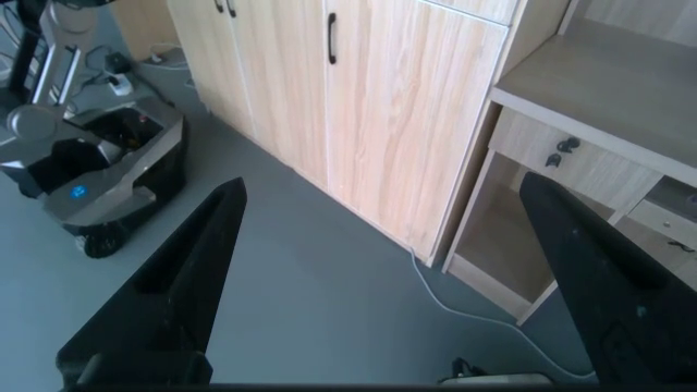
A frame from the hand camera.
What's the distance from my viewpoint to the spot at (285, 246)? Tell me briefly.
Roughly 110.1 cm.
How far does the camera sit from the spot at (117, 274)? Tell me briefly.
The camera is 105.1 cm from the spot at (117, 274).
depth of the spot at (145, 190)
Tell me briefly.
Close to 106.7 cm.
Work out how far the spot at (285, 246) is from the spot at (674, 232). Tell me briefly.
88.9 cm
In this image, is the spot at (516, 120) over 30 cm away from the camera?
Yes.
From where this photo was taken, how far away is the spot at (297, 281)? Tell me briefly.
The depth is 103.6 cm.
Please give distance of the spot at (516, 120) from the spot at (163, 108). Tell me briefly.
Close to 109.3 cm.
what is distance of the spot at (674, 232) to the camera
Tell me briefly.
The depth is 58.5 cm.
